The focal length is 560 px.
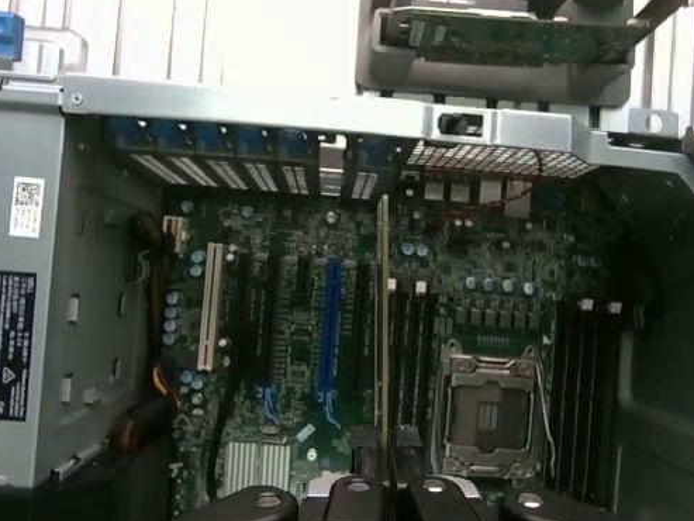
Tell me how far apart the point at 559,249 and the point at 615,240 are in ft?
0.139

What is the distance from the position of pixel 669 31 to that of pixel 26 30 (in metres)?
0.439

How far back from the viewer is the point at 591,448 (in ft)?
1.263

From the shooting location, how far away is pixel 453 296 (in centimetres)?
39.0

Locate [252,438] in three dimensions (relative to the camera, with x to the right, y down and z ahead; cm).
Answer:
(-6.5, 12.3, 38.0)

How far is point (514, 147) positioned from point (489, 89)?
0.615 ft

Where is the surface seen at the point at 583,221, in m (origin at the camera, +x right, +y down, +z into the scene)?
(0.170, -0.028, 0.397)

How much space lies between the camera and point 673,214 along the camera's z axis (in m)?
0.305

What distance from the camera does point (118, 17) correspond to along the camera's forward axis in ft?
1.352

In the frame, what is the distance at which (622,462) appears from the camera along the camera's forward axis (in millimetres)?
377

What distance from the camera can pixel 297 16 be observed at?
1.363 ft

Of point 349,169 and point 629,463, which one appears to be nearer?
point 349,169

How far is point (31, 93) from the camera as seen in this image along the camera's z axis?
237mm

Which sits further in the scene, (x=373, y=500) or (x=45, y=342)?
(x=45, y=342)

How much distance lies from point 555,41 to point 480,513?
334mm

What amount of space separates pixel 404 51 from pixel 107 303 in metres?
0.247

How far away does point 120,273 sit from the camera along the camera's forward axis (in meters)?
0.321

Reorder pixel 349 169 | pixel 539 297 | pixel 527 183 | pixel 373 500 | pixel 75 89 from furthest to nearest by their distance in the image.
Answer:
1. pixel 539 297
2. pixel 527 183
3. pixel 349 169
4. pixel 75 89
5. pixel 373 500

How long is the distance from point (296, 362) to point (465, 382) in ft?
0.386

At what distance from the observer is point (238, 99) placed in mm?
240

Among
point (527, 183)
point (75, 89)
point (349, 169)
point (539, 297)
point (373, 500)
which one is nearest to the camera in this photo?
point (373, 500)

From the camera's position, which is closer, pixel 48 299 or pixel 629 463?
pixel 48 299

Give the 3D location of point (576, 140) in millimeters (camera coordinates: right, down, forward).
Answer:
(103, -54, 249)
